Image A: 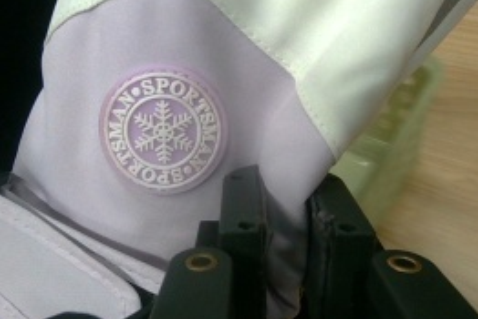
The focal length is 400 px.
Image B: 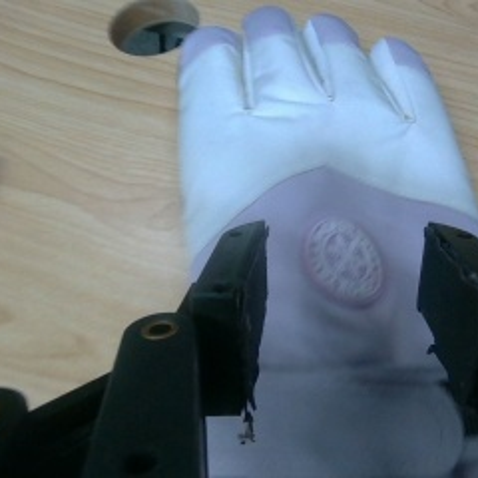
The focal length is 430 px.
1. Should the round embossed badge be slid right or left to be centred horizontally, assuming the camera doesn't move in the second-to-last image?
right
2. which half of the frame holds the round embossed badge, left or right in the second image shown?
right
